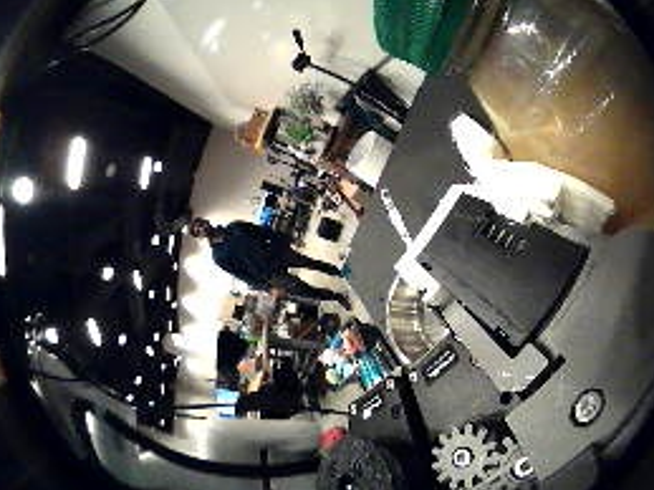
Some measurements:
Operator: Please report the distance between the lens and the surface at column 256, row 102.
A: 1.3 ft
B: 6.2 ft
C: 2.8 ft
Robot: B
Operator: What distance is the surface at column 359, row 59 from the camera at?
A: 2.2 ft
B: 1.1 ft
Robot: A
Operator: i need the depth for the surface at column 266, row 132
A: 21.5 ft
B: 6.4 ft
C: 39.4 ft
D: 11.7 ft
Robot: B
Operator: the surface at column 380, row 294 or the surface at column 246, row 354 nearer to camera
A: the surface at column 380, row 294
B: the surface at column 246, row 354
Robot: A
Operator: I'm checking: the surface at column 321, row 226 further than 7 ft from the camera?
A: Yes
B: No
Robot: A
